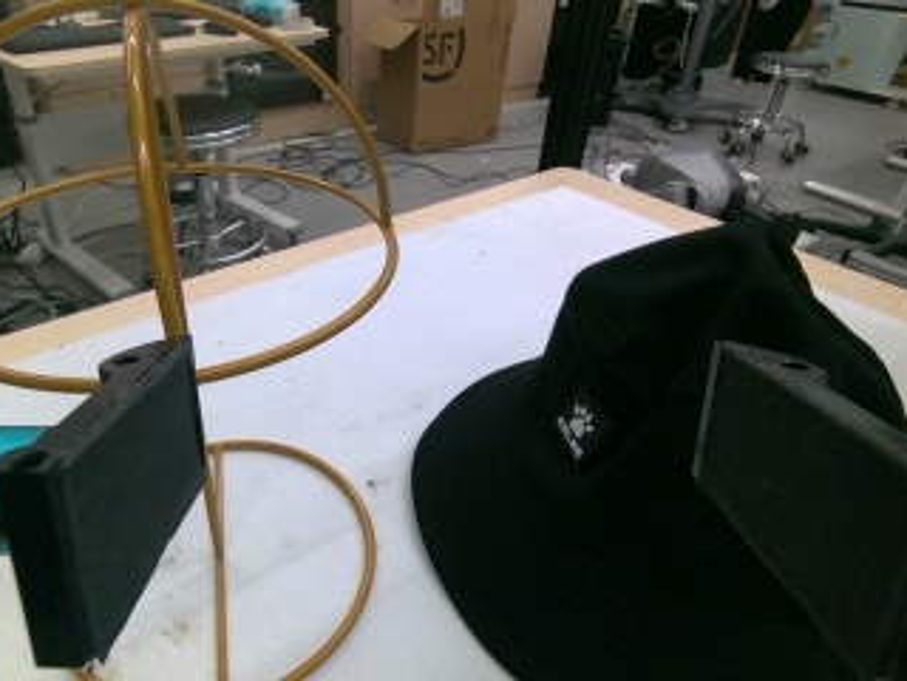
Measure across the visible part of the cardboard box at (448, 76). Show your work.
Actual size ~ 56.7 cm
Edge pixels: (381, 76), (503, 76)
Size in the image = 503 - 381 = 122 px
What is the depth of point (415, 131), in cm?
271.1
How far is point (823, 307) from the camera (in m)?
0.248
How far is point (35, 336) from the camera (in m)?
0.477
